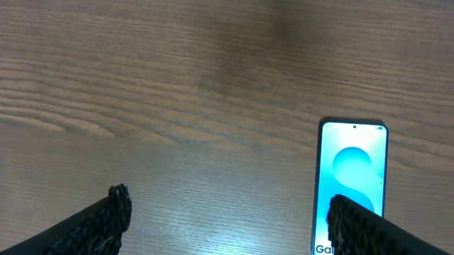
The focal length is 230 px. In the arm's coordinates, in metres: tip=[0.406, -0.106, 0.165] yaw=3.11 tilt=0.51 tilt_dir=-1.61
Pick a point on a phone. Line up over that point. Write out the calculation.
Phone: at (352, 148)
Where the gripper would land: (227, 164)
Error right in the image ≈ 0.140 m
Error up in the image ≈ 0.021 m
Image right, in the arm's axes = (cos(yaw), sin(yaw)) = (cos(3.11), sin(3.11)) = (-1.000, 0.032)
Image up, in the arm's axes = (-sin(yaw), cos(yaw)) = (-0.032, -1.000)
Move = error right × image right + error up × image up = 0.140 × (-1.000, 0.032) + 0.021 × (-0.032, -1.000) = (-0.141, -0.017) m
Goal = tip + move = (0.406, -0.106) + (-0.141, -0.017) = (0.265, -0.123) m
Distance to move = √((-0.141)² + (-0.017)²) = 0.142 m
Lined up before the move (within 0.02 m)? 0.142 ≥ 0.02, so no
